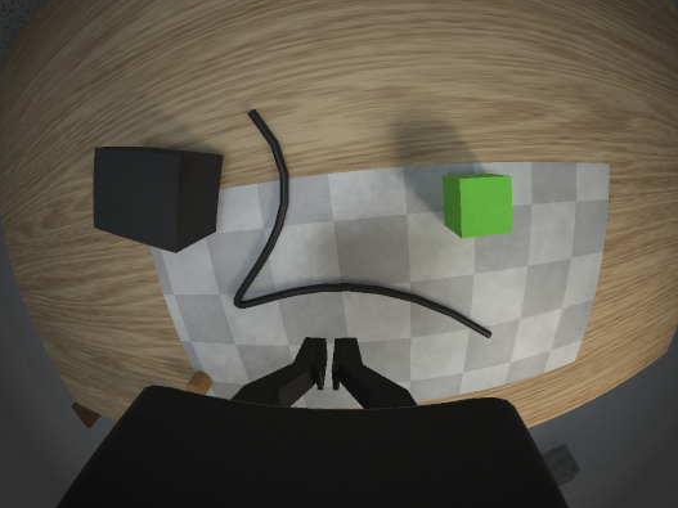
Need depth of the cube at [477, 203] from the camera. Report lengths in inches. Just the number.
6.2
How far from the camera would you say the cylinder at [200, 383] is? Report lengths in inches. Just the number.
9.9
Which is the more faraway one, the spot at [436, 202] or the box at [156, 194]?
spot at [436, 202]
The spot at [125, 94] and the cylinder at [200, 383]: distance? Report lengths in inches. Just the number.
11.9
Depth reading at the spot at [169, 23]? Report lengths in inches. Just the number.
6.2
Give me the range from the camera to the spot at [456, 140]. Report lengths in inches. Just the number.
7.1
Say the depth of the spot at [125, 94]. Report lengths in inches. Just the number.
7.1
